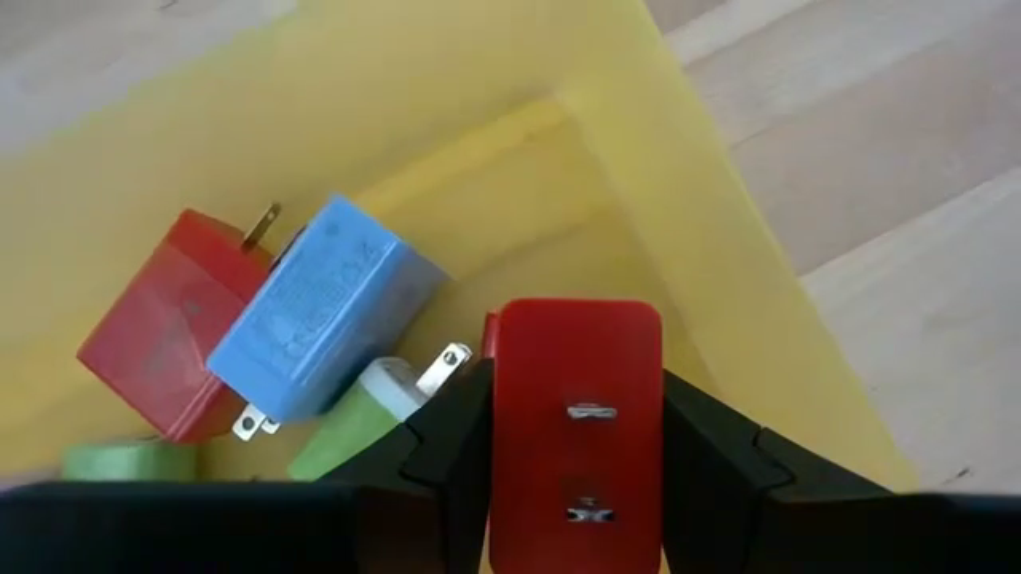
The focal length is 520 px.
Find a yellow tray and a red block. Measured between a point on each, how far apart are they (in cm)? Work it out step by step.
Yellow tray: pixel (477, 96), depth ≈ 18.1 cm
Red block: pixel (576, 423), depth ≈ 8.4 cm
Offset across the image ≈ 9.3 cm
Depth offset = 18.1 - 8.4 = 9.7 cm
Total distance = sqrt(offset across the image^2 + depth offset^2) = sqrt(9.3^2 + 9.7^2) = 13.4 cm
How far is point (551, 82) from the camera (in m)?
0.179
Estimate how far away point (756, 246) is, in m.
0.167
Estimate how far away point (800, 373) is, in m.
0.161
